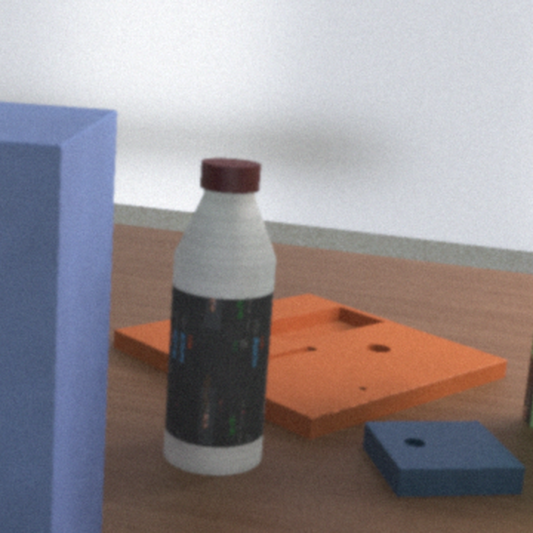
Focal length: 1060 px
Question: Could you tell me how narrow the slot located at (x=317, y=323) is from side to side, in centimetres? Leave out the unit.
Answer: 4.5

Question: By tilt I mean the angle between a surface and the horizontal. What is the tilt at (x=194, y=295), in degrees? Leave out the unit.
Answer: 89

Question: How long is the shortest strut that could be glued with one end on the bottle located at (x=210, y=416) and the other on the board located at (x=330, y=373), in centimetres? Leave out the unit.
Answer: 3.2

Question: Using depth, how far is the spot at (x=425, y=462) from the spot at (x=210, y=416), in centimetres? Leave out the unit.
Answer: 11.1

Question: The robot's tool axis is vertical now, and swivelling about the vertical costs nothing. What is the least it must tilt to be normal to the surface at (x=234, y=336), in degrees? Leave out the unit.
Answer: 90

